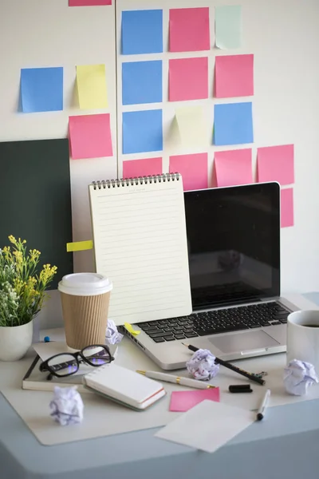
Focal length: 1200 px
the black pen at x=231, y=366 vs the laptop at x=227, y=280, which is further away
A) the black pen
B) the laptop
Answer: B) the laptop
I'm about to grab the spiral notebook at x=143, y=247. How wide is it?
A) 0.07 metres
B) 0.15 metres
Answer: B) 0.15 metres
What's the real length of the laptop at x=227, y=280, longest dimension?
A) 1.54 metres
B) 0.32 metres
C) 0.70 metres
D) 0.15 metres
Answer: B) 0.32 metres
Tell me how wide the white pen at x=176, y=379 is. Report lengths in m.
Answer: 0.01 metres
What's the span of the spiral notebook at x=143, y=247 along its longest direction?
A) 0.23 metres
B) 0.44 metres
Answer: A) 0.23 metres
